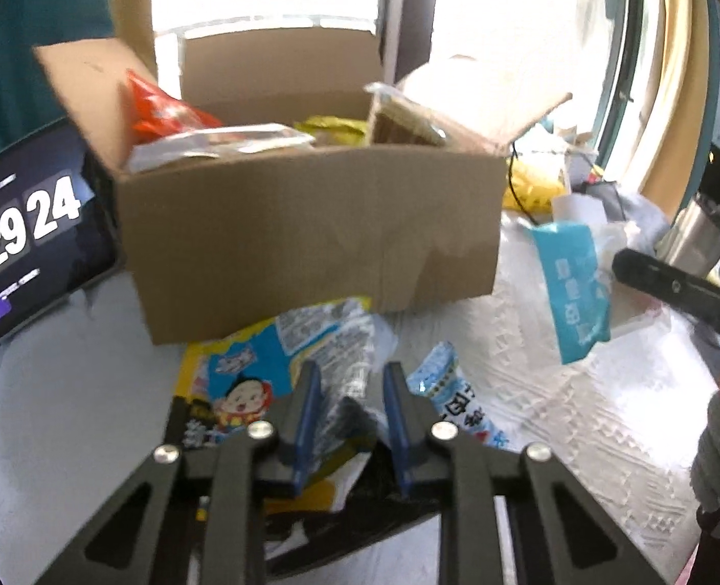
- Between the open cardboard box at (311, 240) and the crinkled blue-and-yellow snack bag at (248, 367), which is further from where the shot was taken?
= open cardboard box
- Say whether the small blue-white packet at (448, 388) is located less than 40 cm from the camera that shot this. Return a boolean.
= True
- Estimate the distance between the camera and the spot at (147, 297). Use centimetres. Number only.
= 15.6
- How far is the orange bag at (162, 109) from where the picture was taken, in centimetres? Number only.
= 16.7
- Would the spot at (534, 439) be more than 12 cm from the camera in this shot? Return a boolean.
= True
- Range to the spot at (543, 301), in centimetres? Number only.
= 27.9
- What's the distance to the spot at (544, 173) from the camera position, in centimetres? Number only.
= 37.0
